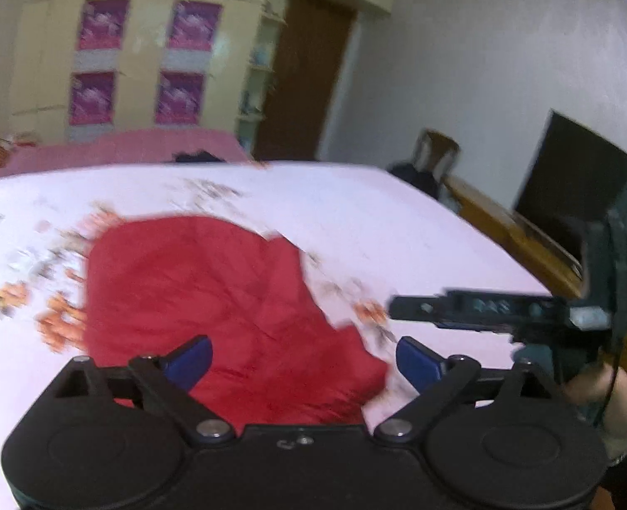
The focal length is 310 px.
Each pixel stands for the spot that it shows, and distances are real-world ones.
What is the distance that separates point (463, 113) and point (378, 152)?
1027mm

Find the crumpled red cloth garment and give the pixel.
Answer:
[213, 300]

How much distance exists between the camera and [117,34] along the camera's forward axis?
4.943 feet

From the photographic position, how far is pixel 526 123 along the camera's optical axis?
1612 mm

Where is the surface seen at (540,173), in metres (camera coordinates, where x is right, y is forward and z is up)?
(1.209, 1.305, 0.446)

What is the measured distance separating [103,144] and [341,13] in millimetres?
2736

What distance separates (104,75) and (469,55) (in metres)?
2.769

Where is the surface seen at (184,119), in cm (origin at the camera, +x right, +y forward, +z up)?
(-103.2, 220.5, 109.6)

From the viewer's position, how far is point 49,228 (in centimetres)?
39.1

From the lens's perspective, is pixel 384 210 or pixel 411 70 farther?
pixel 411 70

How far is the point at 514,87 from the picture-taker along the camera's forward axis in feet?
5.338

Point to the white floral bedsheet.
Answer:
(396,217)

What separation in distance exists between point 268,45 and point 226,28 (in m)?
0.684

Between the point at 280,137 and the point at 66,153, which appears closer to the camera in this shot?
the point at 66,153

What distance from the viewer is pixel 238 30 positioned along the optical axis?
1.978 meters

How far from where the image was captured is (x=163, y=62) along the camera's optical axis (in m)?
1.848

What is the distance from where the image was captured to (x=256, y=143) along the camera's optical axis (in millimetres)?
3090

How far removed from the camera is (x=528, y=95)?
1.552 m

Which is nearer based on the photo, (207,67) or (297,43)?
(207,67)
